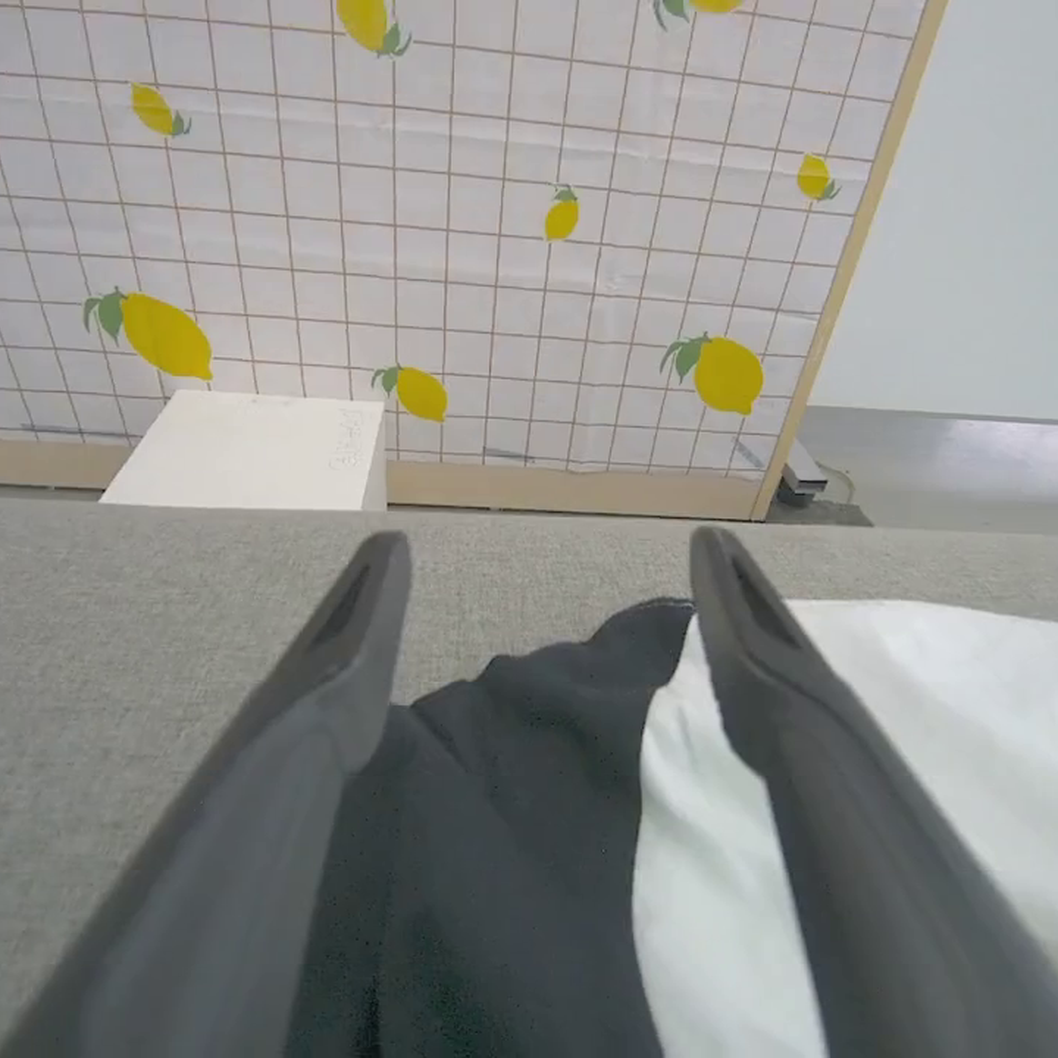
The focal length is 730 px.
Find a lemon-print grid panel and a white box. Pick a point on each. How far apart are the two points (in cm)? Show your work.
Lemon-print grid panel: at (246, 177), depth: about 65.6 cm
White box: at (246, 448), depth: about 71.5 cm
Offset in the image plane: about 24.4 cm
Depth offset = 71.5 - 65.6 = 5.9 cm
Straight-line distance = sqrt(offset in the image plane^2 + depth offset^2) = sqrt(24.4^2 + 5.9^2) = 25.1 cm
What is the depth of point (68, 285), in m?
0.71
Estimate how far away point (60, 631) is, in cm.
22.7
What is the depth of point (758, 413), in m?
0.83
